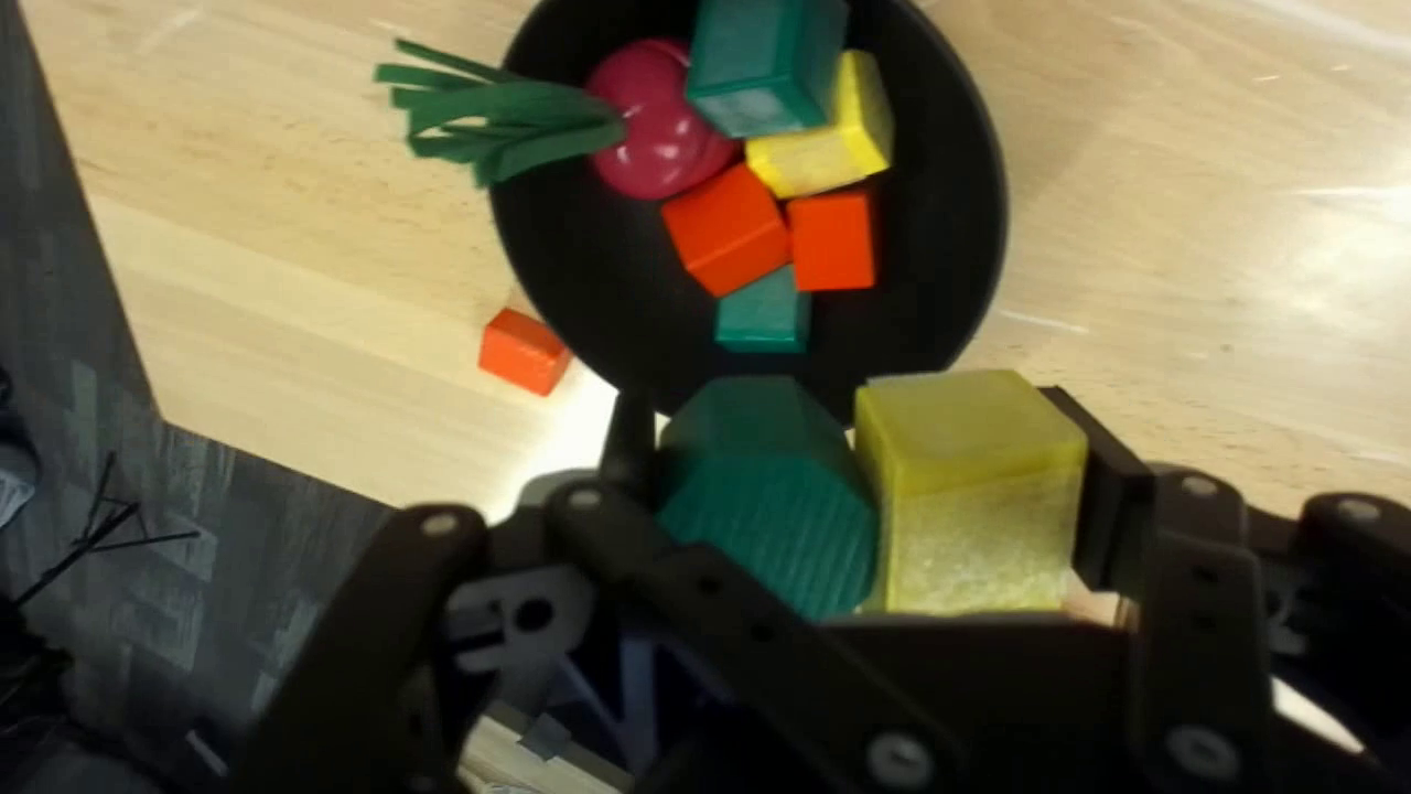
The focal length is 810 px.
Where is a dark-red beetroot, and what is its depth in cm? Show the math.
Location: (649, 122)
Edges: (408, 120), (702, 118)
Span in the image = sqrt((702 - 408)**2 + (120 - 118)**2) = 294 px
Actual span ~ 8.9 cm
Distance from the camera = focal length * actual span / span in the image = 810 * 8.9 / 294 = 24.5 cm
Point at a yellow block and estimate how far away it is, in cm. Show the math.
Location: (977, 490)
Edges: (877, 498), (1081, 487)
Span in the image = sqrt((1081 - 877)**2 + (498 - 487)**2) = 204 px
Actual span ~ 3.3 cm
Distance from the camera = focal length * actual span / span in the image = 810 * 3.3 / 204 = 13.1 cm
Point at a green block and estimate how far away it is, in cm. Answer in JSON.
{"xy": [767, 497], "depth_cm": 13.0}
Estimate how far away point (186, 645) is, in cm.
289.2
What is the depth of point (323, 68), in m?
0.341
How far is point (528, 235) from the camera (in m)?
0.291
